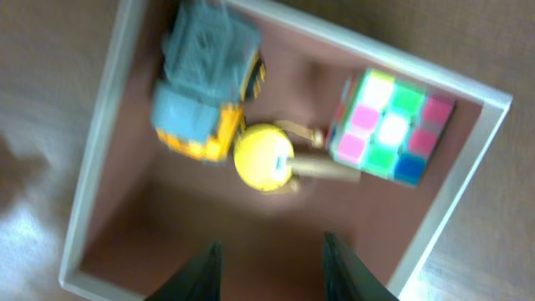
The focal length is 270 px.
### Please say if the multicoloured puzzle cube is on the left or right of the tool.
Right

### Along the viewing direction, how far away is the yellow disc (m)?
0.222 meters

### Along the gripper's forward direction, how far do the fingertips have left to the multicoloured puzzle cube (m)?
0.086 meters

